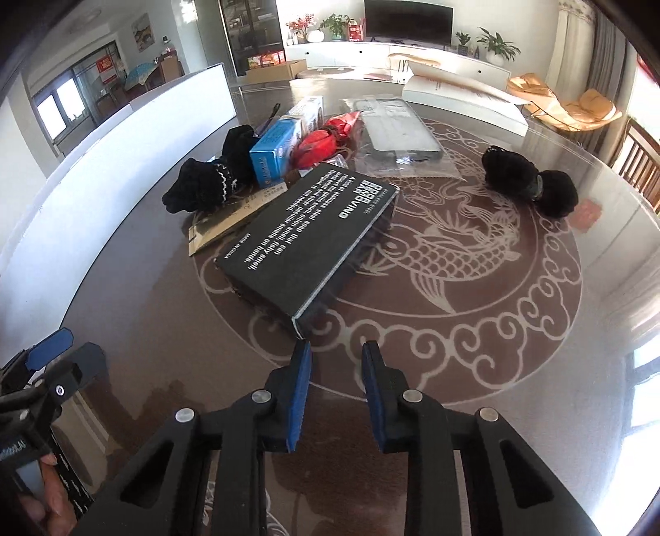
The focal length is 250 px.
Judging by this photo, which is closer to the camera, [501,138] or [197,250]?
[197,250]

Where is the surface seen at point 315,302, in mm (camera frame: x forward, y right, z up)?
(119, -9, -9)

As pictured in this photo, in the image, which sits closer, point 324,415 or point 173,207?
point 324,415

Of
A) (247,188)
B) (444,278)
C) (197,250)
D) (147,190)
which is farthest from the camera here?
(147,190)

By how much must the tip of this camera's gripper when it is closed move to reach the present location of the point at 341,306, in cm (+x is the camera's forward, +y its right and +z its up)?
(1.7, 0.3, 2.3)

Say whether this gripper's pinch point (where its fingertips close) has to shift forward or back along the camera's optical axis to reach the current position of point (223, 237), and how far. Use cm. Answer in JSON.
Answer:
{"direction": "forward", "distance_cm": 5.2}

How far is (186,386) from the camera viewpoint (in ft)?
0.412

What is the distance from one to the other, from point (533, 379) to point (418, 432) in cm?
11.0

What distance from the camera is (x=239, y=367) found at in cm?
13.1

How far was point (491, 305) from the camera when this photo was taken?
0.138m

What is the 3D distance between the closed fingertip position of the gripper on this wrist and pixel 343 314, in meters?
0.024

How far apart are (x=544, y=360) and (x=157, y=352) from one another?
0.835ft

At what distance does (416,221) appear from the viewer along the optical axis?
0.176m

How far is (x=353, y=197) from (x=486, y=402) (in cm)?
13.9

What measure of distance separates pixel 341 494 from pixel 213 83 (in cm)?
46.5

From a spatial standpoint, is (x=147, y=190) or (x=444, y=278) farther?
(x=147, y=190)

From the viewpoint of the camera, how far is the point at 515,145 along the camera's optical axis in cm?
24.3

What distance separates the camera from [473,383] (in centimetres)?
11.6

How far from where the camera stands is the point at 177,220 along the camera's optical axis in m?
0.202

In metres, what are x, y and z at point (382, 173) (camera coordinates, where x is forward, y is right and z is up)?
(0.193, 0.040, 0.090)

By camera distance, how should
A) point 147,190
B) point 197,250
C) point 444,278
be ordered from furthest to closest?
point 147,190 → point 197,250 → point 444,278

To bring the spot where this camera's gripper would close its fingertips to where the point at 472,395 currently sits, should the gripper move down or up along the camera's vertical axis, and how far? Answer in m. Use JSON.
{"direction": "down", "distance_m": 0.024}

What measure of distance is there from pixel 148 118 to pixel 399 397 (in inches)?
14.01

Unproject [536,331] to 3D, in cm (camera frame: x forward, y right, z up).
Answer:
(12.5, 13.2, -3.2)

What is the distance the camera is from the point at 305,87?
38.1 centimetres

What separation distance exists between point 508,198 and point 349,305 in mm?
183

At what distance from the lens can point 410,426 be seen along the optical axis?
66 mm
